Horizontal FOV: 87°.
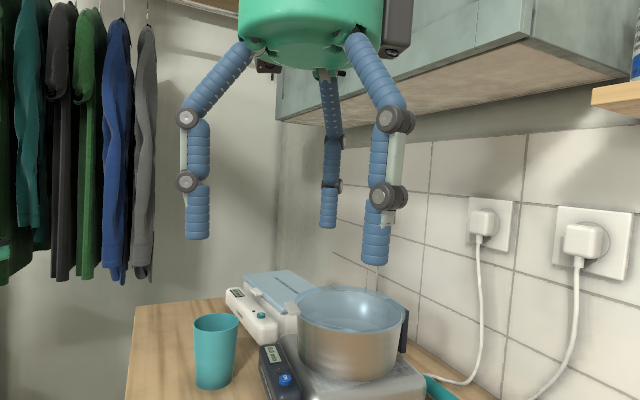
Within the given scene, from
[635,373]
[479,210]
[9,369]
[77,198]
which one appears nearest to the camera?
[635,373]

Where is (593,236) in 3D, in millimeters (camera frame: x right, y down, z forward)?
(339, 45, 417)

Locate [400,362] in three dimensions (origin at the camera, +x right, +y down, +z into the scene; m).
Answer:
(0.131, 0.264, 0.546)

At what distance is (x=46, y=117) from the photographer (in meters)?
0.911

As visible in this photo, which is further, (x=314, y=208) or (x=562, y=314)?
(x=314, y=208)

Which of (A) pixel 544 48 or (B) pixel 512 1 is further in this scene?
(A) pixel 544 48

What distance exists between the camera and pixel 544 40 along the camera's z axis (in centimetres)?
33.4

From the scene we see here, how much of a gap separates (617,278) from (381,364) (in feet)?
1.059

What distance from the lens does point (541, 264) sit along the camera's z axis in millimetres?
502

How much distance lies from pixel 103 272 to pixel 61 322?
0.220 m

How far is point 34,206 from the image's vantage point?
770mm

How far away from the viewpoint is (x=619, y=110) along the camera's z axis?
1.165ft

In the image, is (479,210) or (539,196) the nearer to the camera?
(539,196)

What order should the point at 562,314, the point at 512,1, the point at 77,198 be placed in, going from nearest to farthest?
the point at 512,1
the point at 562,314
the point at 77,198

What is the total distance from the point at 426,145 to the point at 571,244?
0.346 m

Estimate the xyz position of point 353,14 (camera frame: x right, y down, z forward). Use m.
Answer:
(0.020, -0.109, 0.198)

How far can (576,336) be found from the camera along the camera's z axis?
46.0cm

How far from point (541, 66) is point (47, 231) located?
1085 mm

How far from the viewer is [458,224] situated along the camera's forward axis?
0.640 metres

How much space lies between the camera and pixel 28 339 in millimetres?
1199

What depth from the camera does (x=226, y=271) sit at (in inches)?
58.71

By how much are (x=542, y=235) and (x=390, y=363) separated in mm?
299

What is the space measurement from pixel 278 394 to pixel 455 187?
0.470 m
